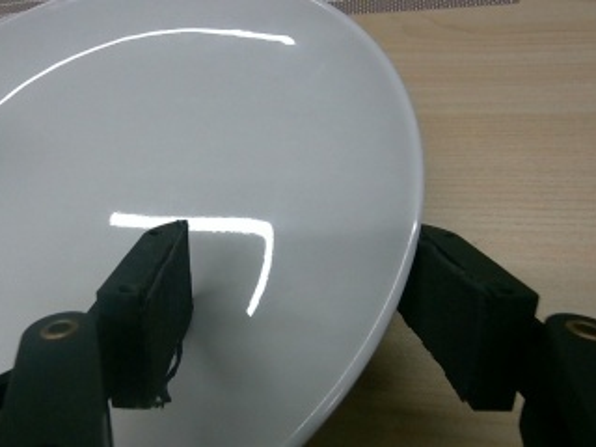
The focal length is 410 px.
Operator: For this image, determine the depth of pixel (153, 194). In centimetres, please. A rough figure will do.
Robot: 13 cm.
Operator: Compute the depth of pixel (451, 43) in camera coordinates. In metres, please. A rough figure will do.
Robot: 0.19 m.
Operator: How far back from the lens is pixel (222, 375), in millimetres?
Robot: 86 mm.
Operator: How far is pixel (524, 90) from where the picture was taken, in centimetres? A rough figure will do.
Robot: 17 cm.
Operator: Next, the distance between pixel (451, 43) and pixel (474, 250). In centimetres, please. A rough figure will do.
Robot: 14 cm.
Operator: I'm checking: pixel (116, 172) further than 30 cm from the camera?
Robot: No.
